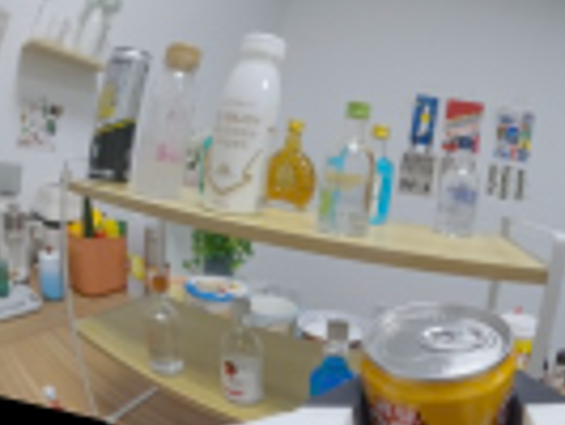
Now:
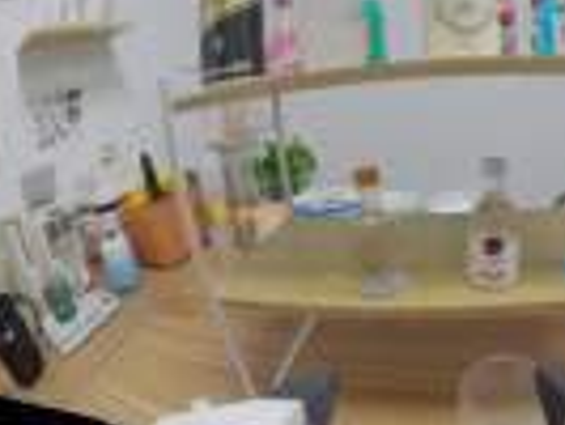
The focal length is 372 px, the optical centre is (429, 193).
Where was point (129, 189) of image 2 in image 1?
[73, 217]
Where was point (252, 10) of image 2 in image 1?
[127, 128]
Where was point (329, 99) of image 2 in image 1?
hidden
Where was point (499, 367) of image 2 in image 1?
out of view
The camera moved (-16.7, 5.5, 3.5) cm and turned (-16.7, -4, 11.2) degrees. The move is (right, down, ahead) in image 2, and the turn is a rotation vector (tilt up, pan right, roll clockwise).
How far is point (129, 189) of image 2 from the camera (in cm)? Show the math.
Same point in image 1: (73, 217)
Lens distortion: too large to triangulate
Depth ≈ 66.7 cm
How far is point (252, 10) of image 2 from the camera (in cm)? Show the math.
Same point in image 1: (127, 128)
Lens distortion: too large to triangulate
Depth ≈ 23.4 cm
